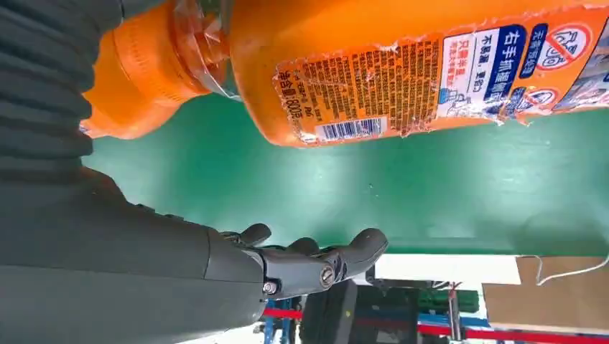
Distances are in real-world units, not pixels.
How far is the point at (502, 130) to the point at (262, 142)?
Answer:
7.3 inches
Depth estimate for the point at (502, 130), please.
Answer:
8.9 inches
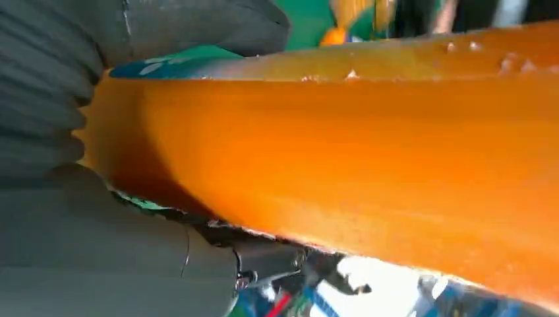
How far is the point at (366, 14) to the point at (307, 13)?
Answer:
7.6 inches
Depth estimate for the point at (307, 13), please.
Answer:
16.7 inches
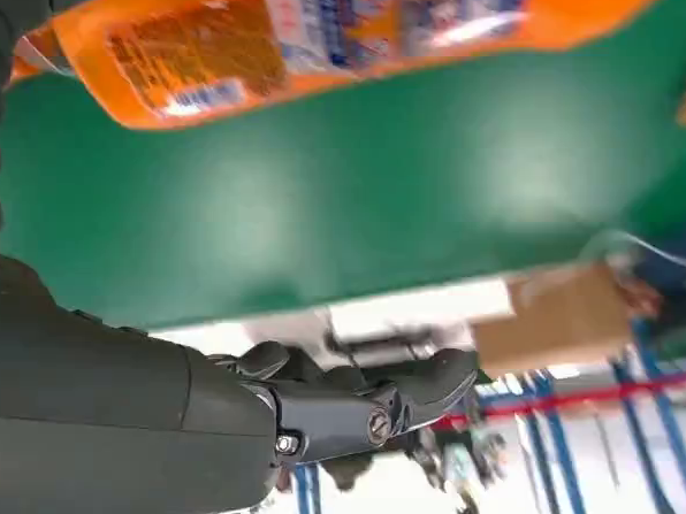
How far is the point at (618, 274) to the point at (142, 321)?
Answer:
24.6 inches
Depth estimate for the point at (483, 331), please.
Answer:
28.5 inches
